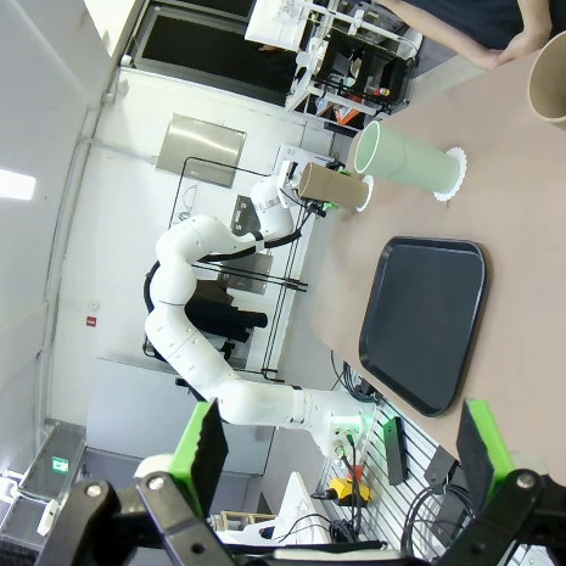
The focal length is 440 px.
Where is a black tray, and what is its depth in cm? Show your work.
Location: (416, 340)
Edges: (403, 395), (440, 240)
Size in the image = √((440 − 403)² + (395 − 240)²) = 159 px
Real size ≈ 26.2 cm
Distance from the camera = focal length × real size / size in the image = 440 × 26.2 / 159 = 72.5 cm
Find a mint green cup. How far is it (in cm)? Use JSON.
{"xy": [394, 157], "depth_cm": 64.6}
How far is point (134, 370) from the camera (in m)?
4.061
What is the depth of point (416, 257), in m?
0.757
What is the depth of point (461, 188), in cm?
66.9
